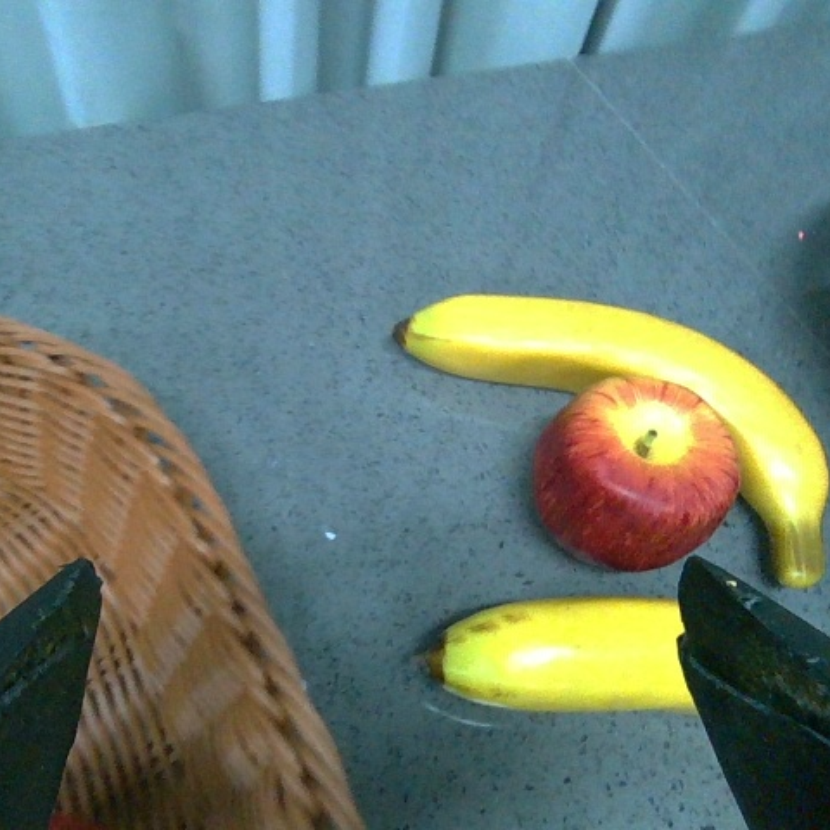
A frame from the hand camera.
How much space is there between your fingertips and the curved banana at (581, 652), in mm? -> Around 151 millimetres.
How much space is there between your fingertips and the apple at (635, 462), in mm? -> Around 161 millimetres.
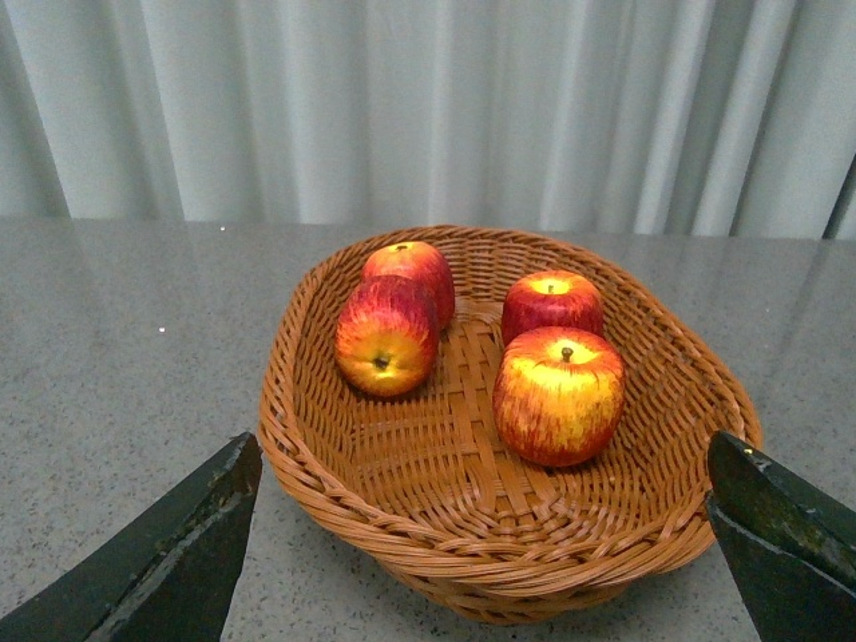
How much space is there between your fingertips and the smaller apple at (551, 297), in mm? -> Around 246 millimetres.
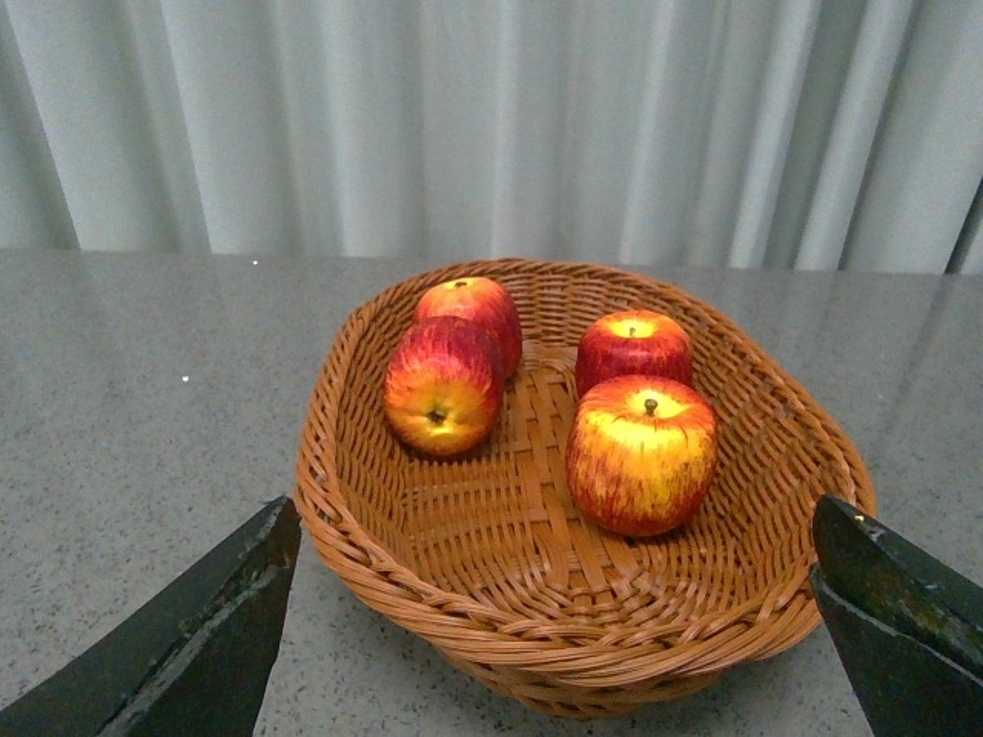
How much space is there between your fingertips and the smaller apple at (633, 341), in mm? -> Around 246 millimetres.
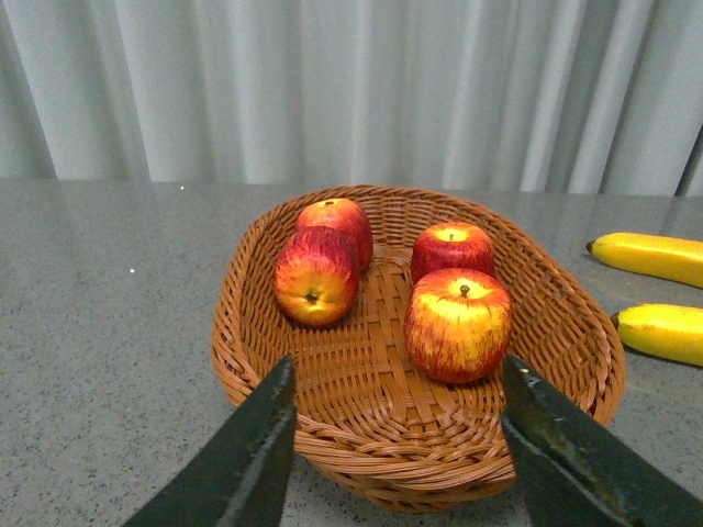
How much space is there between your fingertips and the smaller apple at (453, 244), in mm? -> Around 245 millimetres.
